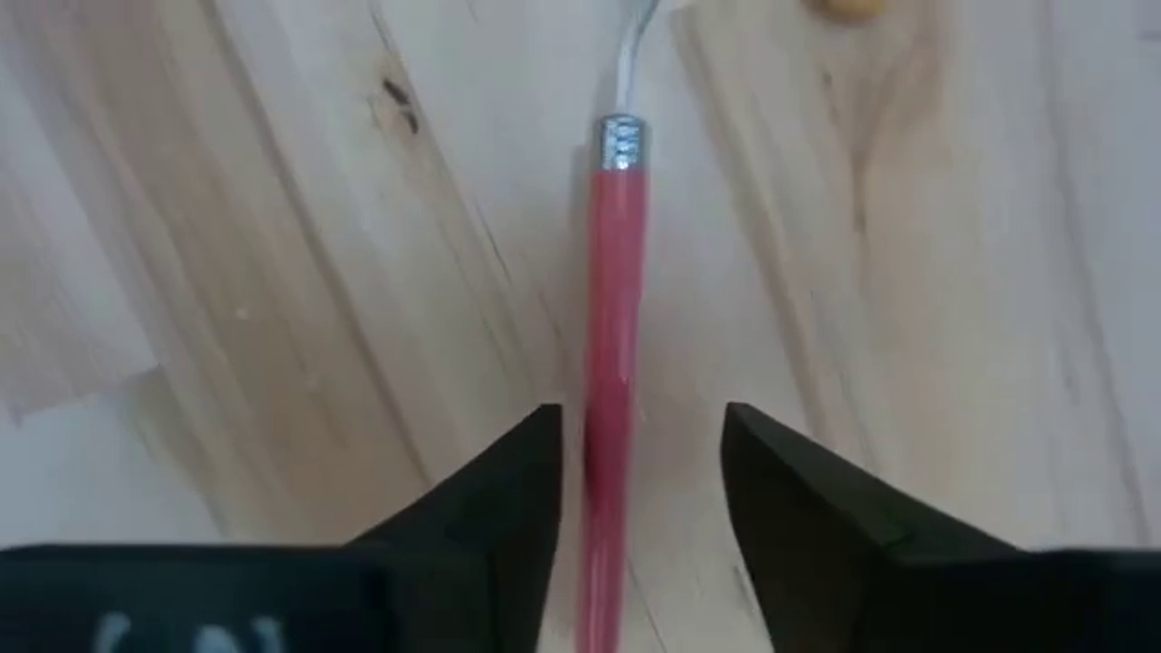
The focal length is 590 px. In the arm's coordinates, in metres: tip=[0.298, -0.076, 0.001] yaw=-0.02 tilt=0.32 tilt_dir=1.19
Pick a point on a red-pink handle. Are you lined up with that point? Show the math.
Red-pink handle: at (614, 363)
Spot straight below the gripper: (638, 424)
Gap right in the image ≈ -0.005 m
Gap up in the image ≈ 0.012 m
Image right, in the arm's axes = (cos(yaw), sin(yaw)) = (cos(-0.02), sin(-0.02)) = (1.000, -0.020)
Image up, in the arm's axes = (-sin(yaw), cos(yaw)) = (0.020, 1.000)
Move = gap right × image right + gap up × image up = -0.005 × (1.000, -0.020) + 0.012 × (0.020, 1.000) = (-0.005, 0.012) m
Goal = tip + move = (0.298, -0.076) + (-0.005, 0.012) = (0.293, -0.064) m
Distance to move = √((-0.005)² + 0.012²) = 0.013 m
Lined up (within 0.02 m)? 0.013 < 0.02, so yes
